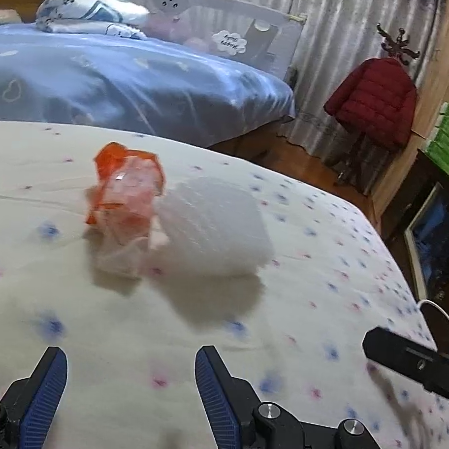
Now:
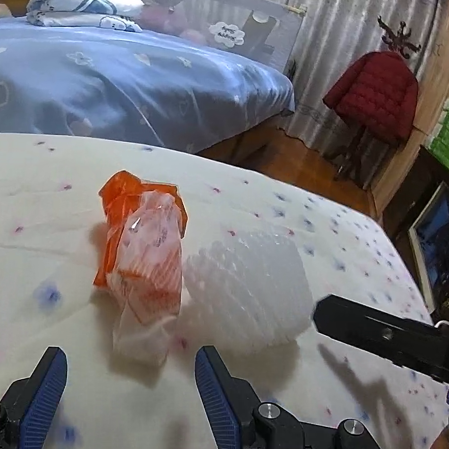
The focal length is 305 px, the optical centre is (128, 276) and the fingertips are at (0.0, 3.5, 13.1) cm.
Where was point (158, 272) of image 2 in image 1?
[133, 201]
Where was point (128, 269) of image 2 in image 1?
[110, 202]
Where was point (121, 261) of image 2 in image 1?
[105, 198]
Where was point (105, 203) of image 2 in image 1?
[98, 166]
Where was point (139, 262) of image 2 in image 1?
[118, 196]
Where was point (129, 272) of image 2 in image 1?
[111, 203]
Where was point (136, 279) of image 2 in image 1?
[116, 208]
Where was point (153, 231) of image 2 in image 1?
[133, 180]
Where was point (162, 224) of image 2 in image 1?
[140, 176]
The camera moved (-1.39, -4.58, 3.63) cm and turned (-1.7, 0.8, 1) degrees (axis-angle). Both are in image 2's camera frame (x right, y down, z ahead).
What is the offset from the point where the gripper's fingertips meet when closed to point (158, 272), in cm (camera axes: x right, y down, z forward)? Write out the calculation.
Match in image 1: (133, 201)
Lens distortion: small
Corrected for the turn = (133, 201) rotated by (1.7, -0.8, -1) degrees = (127, 191)
Shift in y = 191 - 272 = -81 px
Pixels from centre = 191 - 276 = -85 px
Depth = (focal length * move down - pixels from centre * move ahead) / shift = (305 * (-4.58) - (-85) * 3.63) / (-81) = (-1396.9 - (-308.55)) / (-81) = -1088.35 / (-81) = 13.4 cm
Right of the camera = (x - centre x) * depth / focal length = (158 - 128) * 13.4 / 305 = 1.3 cm
Down from the camera = (y - centre y) * depth / focal length = (272 - 276) * 13.4 / 305 = -0.2 cm
Offset = (right, down, depth) - fingertips = (1.3, -0.2, 13.4) - (0.0, 3.5, 13.1) = (1.3, -3.7, 0.3) cm
If I closed now, would that point be between the fingertips? no
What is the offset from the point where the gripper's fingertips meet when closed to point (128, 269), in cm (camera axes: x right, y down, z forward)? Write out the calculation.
Match in image 1: (110, 202)
Lens distortion: small
Corrected for the turn = (110, 202) rotated by (1.7, -0.8, -1) degrees = (104, 193)
Shift in y = 193 - 269 = -76 px
Pixels from centre = 193 - 276 = -83 px
Depth = (focal length * move down - pixels from centre * move ahead) / shift = (305 * (-4.58) - (-83) * 3.63) / (-76) = (-1396.9 - (-301.29)) / (-76) = -1095.61 / (-76) = 14.4 cm
Right of the camera = (x - centre x) * depth / focal length = (128 - 128) * 14.4 / 305 = 0.0 cm
Down from the camera = (y - centre y) * depth / focal length = (269 - 276) * 14.4 / 305 = -0.3 cm
Offset = (right, down, depth) - fingertips = (0.0, -0.3, 14.4) - (0.0, 3.5, 13.1) = (0.0, -3.8, 1.3) cm
If I closed now, would that point be between the fingertips? no
